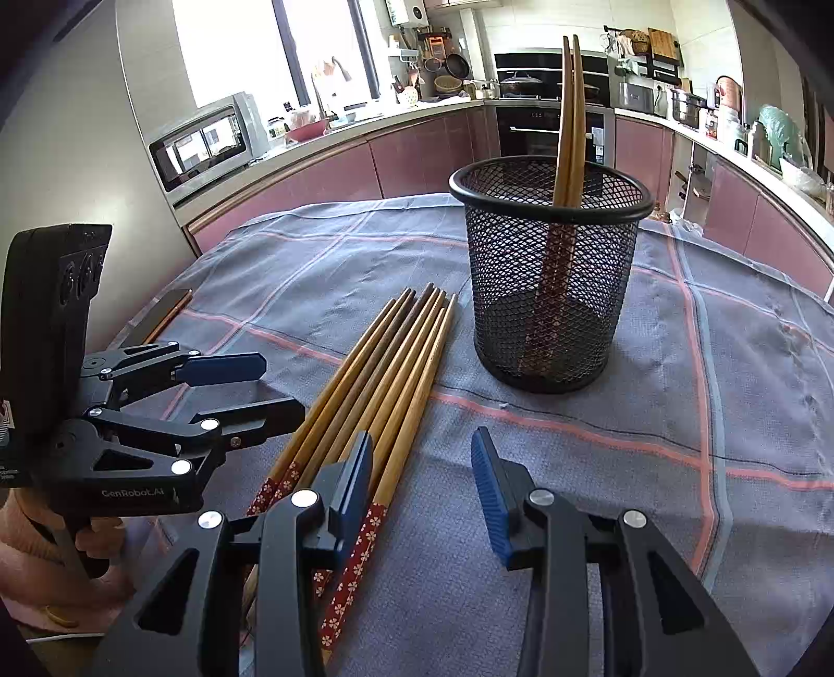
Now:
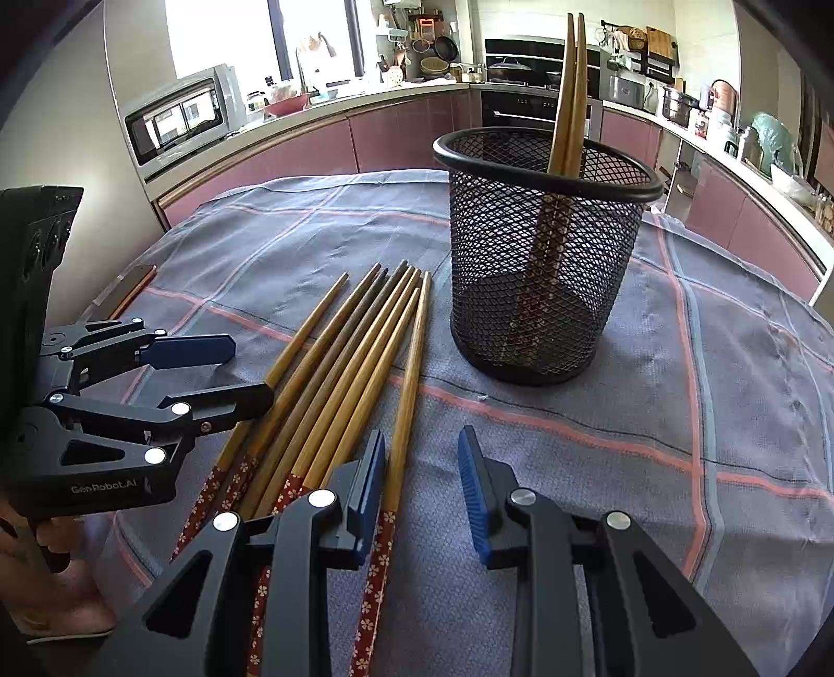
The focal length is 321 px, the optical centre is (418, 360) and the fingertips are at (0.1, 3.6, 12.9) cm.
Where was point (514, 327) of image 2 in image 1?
[528, 340]
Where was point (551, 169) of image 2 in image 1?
[556, 195]
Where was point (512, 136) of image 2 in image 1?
[520, 164]
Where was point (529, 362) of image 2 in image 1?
[545, 371]
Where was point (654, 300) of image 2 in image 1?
[663, 308]
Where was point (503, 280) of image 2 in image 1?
[517, 299]
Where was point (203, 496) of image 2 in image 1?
[255, 506]
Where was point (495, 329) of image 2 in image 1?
[512, 343]
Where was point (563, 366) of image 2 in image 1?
[576, 374]
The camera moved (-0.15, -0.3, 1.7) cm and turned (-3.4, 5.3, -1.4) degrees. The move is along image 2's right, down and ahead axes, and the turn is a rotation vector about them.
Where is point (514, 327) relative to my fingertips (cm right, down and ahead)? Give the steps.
Match in image 1: (528, 340)
Lens distortion: too large to triangulate
Estimated depth ≈ 12.5 cm
Right of the camera ≈ 3.9 cm
Down from the camera ≈ -1.3 cm
Offset = (right, down, depth) − fingertips = (3.9, -1.3, 12.5) − (0.1, 3.6, 12.9) = (3.8, -4.9, -0.4) cm
Would the fingertips close on that exact spot? no
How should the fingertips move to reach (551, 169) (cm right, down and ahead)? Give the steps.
Match in image 1: (556, 195)
Lens distortion: significant, but it mostly cancels in the depth
Without the rotation = (556, 195) rotated by (3.4, -5.3, 1.4) degrees = (530, 180)
Disparity in x = 530 − 551 = -21 px
Pixels from centre = 530 − 418 = 112 px
Depth = (focal length × move right − pixels from centre × move ahead) / disparity = (321 × (-0.15) − 112 × 1.7) / (-21) = (-48.15 − 190.4) / (-21) = -238.55 / (-21) = 11.4 cm
Right of the camera ≈ 5.9 cm
Down from the camera ≈ -8.5 cm
Offset = (right, down, depth) − fingertips = (5.9, -8.5, 11.4) − (0.1, 3.6, 12.9) = (5.8, -12.1, -1.5) cm
Would the fingertips close on that exact spot? no
